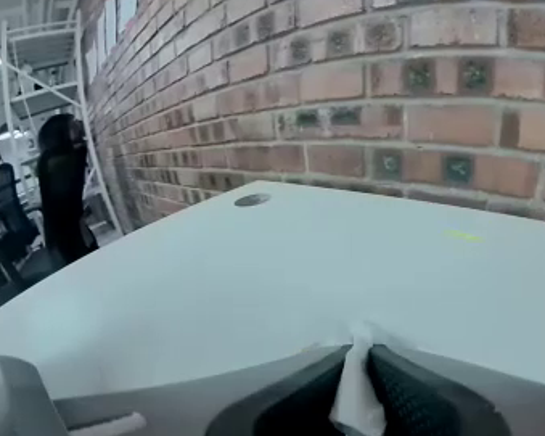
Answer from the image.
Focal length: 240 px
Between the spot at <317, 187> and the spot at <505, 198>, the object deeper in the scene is the spot at <317, 187>.
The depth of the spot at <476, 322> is 10.3 cm.
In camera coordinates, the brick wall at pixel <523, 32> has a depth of 13.1 cm.
